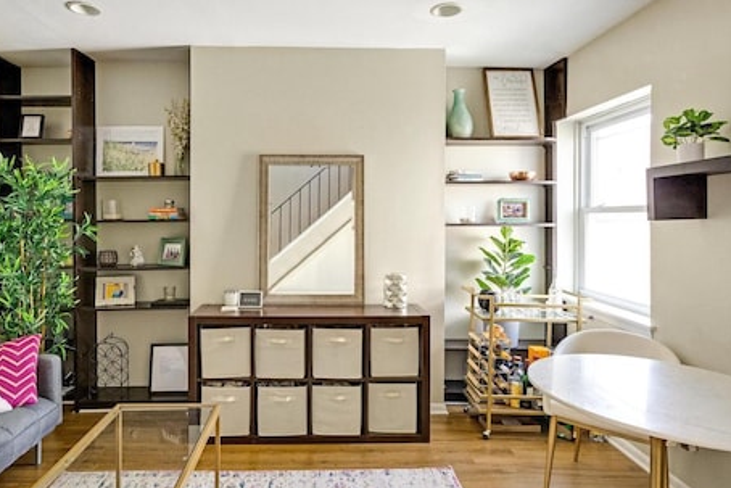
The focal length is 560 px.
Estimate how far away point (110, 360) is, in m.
4.047
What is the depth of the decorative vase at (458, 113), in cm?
394.1
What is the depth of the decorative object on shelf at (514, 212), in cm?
401.2
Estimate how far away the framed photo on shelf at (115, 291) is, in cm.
390.4
